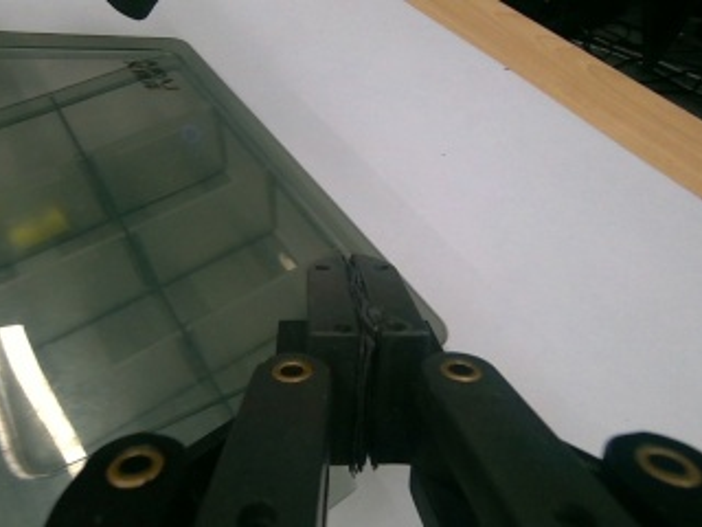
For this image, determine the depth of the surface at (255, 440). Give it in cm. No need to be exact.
6
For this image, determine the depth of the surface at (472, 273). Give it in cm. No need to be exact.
22
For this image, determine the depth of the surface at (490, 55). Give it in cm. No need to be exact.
36
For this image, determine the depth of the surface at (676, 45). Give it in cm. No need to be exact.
156
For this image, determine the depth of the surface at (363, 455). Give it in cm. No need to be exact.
8
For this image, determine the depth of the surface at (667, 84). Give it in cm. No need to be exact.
145
